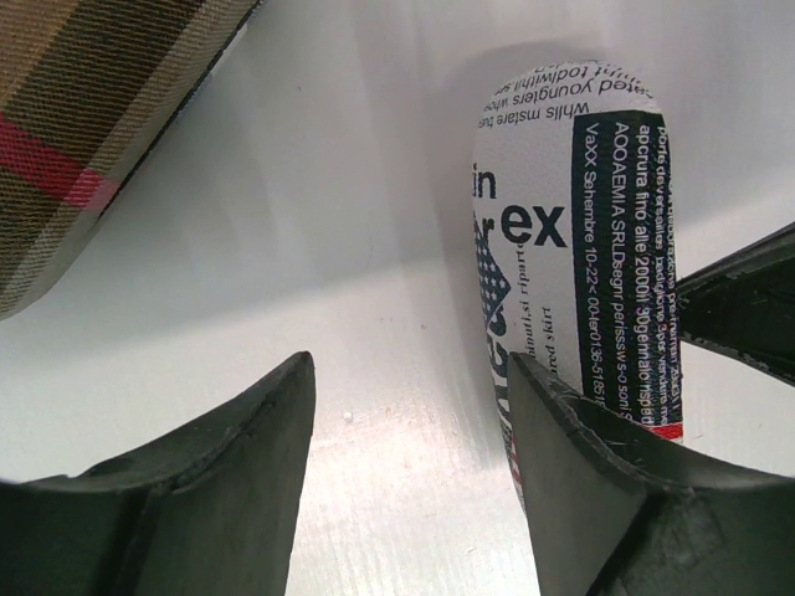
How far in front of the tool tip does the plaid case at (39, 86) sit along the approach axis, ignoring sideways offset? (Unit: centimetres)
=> The plaid case at (39, 86) is 2.7 cm ahead.
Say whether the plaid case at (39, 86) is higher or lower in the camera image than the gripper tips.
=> In the camera image, the plaid case at (39, 86) appears higher than the gripper tips.
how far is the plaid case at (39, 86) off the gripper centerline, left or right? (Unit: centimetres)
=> Estimate: 7.9 cm left.
